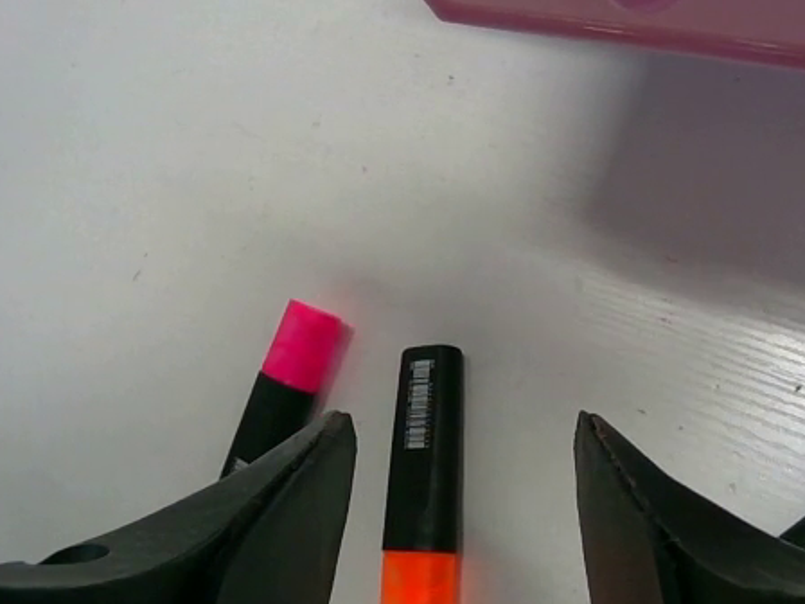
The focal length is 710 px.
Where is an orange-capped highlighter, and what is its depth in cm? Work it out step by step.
Location: (426, 462)
Edge pixels: (388, 498), (458, 501)
Size in pixels = √((458 - 388)² + (501 - 498)²) = 70 px
Actual size ≈ 2.5 cm
Distance from the camera = focal length × actual size / size in pixels = 710 × 2.5 / 70 = 25.4 cm
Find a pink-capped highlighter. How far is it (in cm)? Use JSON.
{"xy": [302, 355], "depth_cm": 28.0}
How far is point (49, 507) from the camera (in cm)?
34.2
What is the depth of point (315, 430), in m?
0.132
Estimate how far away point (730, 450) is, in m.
0.216
